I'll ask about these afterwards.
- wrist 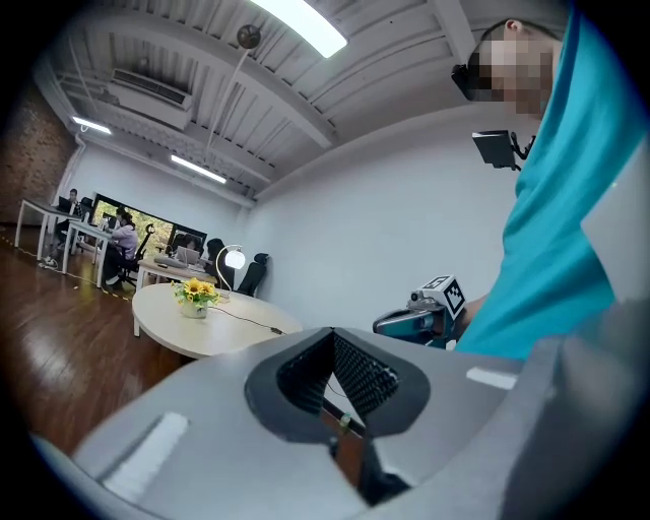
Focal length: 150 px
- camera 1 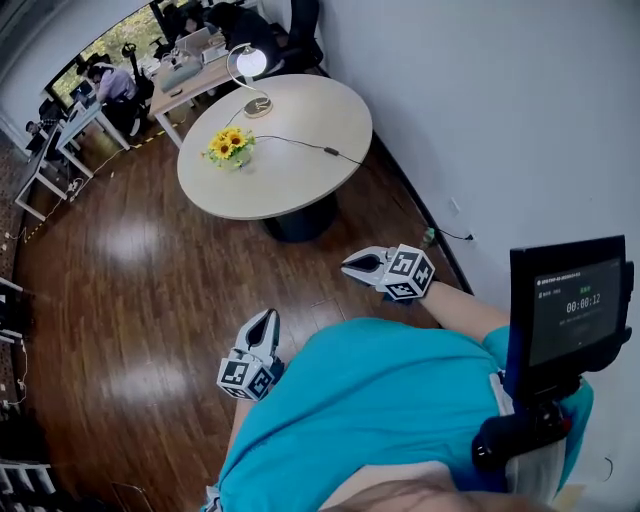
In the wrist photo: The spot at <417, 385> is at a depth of 4 centimeters.
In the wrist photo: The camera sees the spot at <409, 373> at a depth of 5 centimeters.
